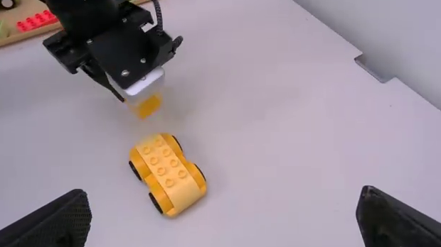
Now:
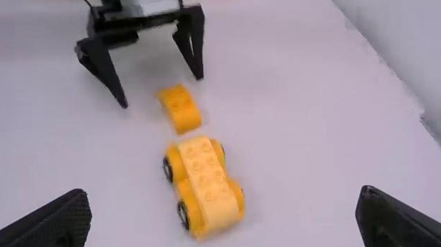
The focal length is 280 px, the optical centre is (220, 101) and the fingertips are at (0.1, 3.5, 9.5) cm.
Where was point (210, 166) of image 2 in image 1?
[166, 157]
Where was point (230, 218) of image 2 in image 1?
[193, 195]
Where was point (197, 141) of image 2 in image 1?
[151, 139]
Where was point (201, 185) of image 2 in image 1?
[160, 174]
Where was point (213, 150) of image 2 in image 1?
[165, 143]
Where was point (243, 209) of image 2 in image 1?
[204, 185]
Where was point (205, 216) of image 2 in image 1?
[171, 199]
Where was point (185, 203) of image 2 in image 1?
[152, 192]
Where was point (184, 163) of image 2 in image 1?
[144, 160]
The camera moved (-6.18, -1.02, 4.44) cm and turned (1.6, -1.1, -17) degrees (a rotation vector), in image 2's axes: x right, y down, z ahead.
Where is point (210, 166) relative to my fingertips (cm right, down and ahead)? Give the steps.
Same point in image 1: (166, 157)
Lens distortion: small
Corrected for the turn = (166, 157) rotated by (-1.6, 1.1, 17) degrees = (156, 147)
Parallax in x = 156 − 210 = -54 px
Pixels from centre = 156 − 220 = -64 px
Depth = (focal length × move right − pixels from centre × move ahead) / parallax = (280 × (-6.18) − (-64) × 4.44) / (-54) = (-1730.4 − (-284.16)) / (-54) = -1446.24 / (-54) = 26.8 cm
Right of the camera = (x − centre x) × depth / focal length = (210 − 220) × 26.8 / 280 = -1.0 cm
Down from the camera = (y − centre y) × depth / focal length = (166 − 101) × 26.8 / 280 = 6.2 cm
From the fingertips = (right, down, depth) − fingertips = (-1.0, 6.2, 26.8) − (0.1, 3.5, 9.5) = (-1.1, 2.7, 17.3) cm
Would the fingertips close on that exact spot? no
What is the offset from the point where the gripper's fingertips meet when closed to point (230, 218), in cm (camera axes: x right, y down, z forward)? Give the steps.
Same point in image 1: (193, 195)
Lens distortion: small
Corrected for the turn = (193, 195) rotated by (-1.6, 1.1, 17) degrees = (170, 192)
Parallax in x = 170 − 230 = -60 px
Pixels from centre = 170 − 220 = -50 px
Depth = (focal length × move right − pixels from centre × move ahead) / parallax = (280 × (-6.18) − (-50) × 4.44) / (-60) = (-1730.4 − (-222)) / (-60) = -1508.4 / (-60) = 25.1 cm
Right of the camera = (x − centre x) × depth / focal length = (230 − 220) × 25.1 / 280 = 0.9 cm
Down from the camera = (y − centre y) × depth / focal length = (218 − 101) × 25.1 / 280 = 10.5 cm
From the fingertips = (right, down, depth) − fingertips = (0.9, 10.5, 25.1) − (0.1, 3.5, 9.5) = (0.8, 7.0, 15.6) cm
Would the fingertips close on that exact spot? no
